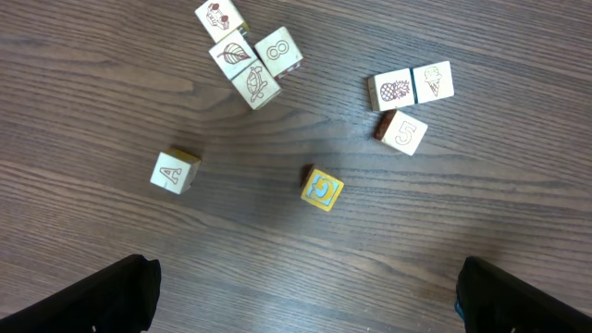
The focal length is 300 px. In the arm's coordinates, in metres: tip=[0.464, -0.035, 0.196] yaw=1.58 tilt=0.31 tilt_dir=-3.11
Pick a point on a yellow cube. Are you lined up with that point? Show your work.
Yellow cube: at (324, 186)
Going straight down, the gripper lands at: (298, 171)
Gap right in the picture ≈ 0.023 m
Gap up in the picture ≈ -0.008 m
Picture right, in the arm's axes = (cos(yaw), sin(yaw)) = (cos(1.58), sin(1.58)) = (-0.009, 1.000)
Picture up, in the arm's axes = (-sin(yaw), cos(yaw)) = (-1.000, -0.009)
Move = gap right × picture right + gap up × picture up = 0.023 × (-0.009, 1.000) + (-0.008) × (-1.000, -0.009) = (0.008, 0.023) m
Target = tip + move = (0.464, -0.035) + (0.008, 0.023) = (0.472, -0.012) m
Distance to move = √(0.008² + 0.023²) = 0.024 m
Lined up (within 0.02 m)? 0.024 ≥ 0.02, so no
